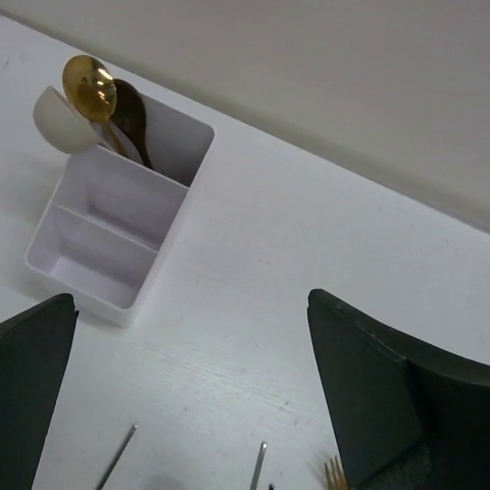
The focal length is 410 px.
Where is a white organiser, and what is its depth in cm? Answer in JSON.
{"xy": [95, 247], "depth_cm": 34.9}
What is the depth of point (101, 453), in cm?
33.1
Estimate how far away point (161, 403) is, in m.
0.355
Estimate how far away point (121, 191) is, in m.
0.351
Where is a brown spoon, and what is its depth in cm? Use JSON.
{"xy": [129, 116], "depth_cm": 31.4}
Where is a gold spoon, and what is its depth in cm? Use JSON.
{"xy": [88, 82], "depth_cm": 28.7}
